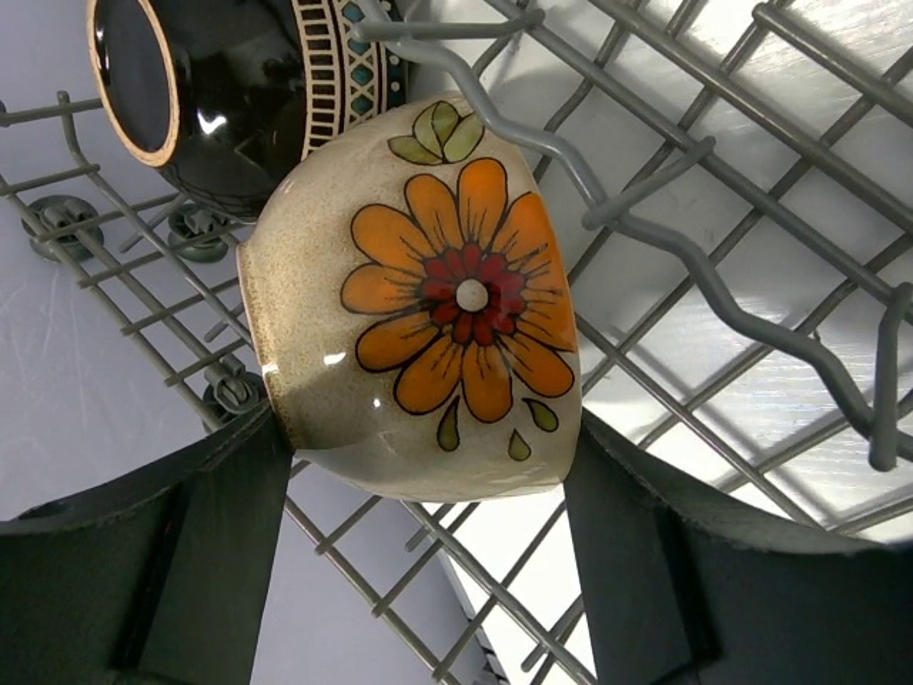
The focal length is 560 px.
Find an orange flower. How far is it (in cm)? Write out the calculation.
Pixel: (464, 274)
Opposite edges: (421, 174), (490, 422)
Apparent span = sqrt((490 - 421)^2 + (422 - 174)^2) = 257 px
True span ≈ 5.2 cm
Depth = focal length * true span / apparent span = 560 * 5.2 / 257 = 11.3 cm
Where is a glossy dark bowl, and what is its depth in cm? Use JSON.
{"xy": [223, 92], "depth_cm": 15.3}
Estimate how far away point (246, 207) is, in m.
0.183
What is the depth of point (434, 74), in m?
0.188
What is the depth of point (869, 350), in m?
0.147
